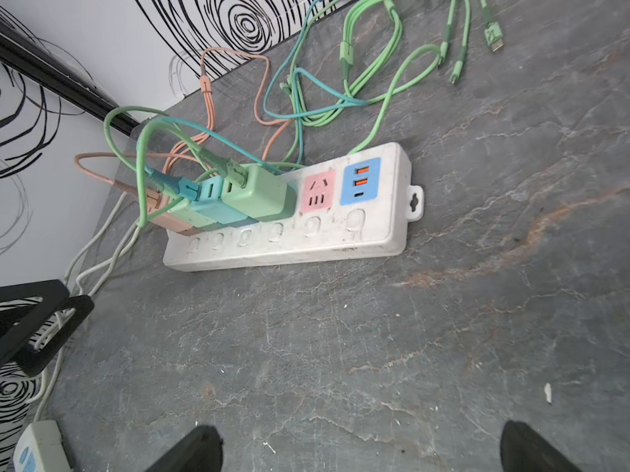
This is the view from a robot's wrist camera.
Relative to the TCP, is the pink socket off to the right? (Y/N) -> N
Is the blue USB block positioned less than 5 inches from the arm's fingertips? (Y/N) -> N
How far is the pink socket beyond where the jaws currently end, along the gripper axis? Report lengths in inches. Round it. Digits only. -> 7
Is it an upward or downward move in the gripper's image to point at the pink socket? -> up
